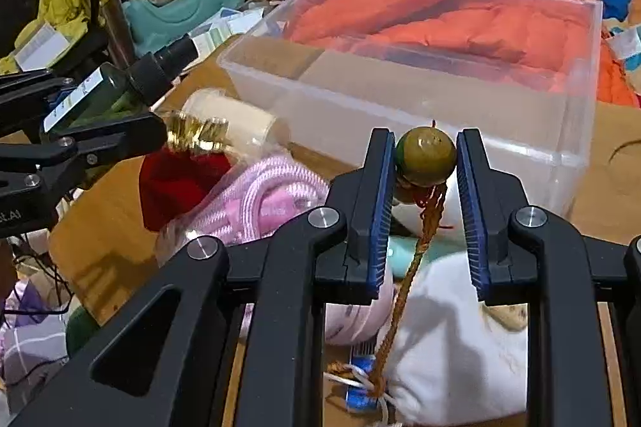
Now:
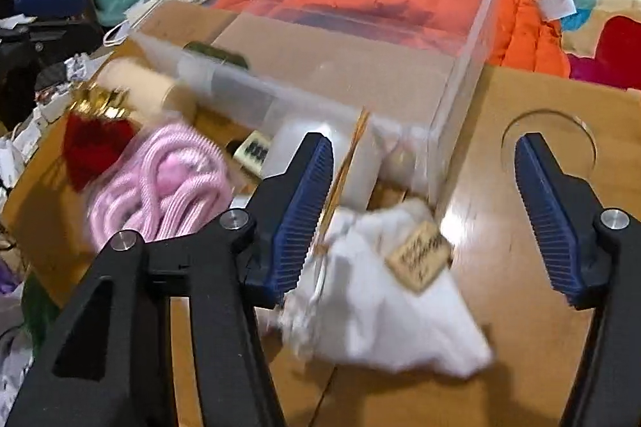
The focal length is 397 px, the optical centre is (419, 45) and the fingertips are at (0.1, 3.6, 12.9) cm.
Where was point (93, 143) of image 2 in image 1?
[182, 177]
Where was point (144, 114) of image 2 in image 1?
[241, 146]
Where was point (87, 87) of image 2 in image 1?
[176, 116]
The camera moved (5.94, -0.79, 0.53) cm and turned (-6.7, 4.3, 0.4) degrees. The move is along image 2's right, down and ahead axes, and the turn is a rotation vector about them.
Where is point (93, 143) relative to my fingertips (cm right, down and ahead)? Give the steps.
Match in image 1: (182, 177)
Lens distortion: too large to triangulate
Depth by eye ≈ 20.1 cm
Right of the camera ≈ -22.9 cm
Down from the camera ≈ 6.9 cm
Offset = (right, down, depth) - fingertips = (-22.9, 6.9, 20.1) - (0.1, 3.6, 12.9) = (-23.0, 3.3, 7.2) cm
Between the fingers? no
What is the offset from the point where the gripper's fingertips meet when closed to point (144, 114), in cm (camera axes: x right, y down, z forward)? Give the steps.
Match in image 1: (241, 146)
Lens distortion: too large to triangulate
Depth by eye ≈ 22.2 cm
Right of the camera ≈ -18.9 cm
Down from the camera ≈ 4.8 cm
Offset = (right, down, depth) - fingertips = (-18.9, 4.8, 22.2) - (0.1, 3.6, 12.9) = (-19.0, 1.2, 9.3) cm
Between the fingers? no
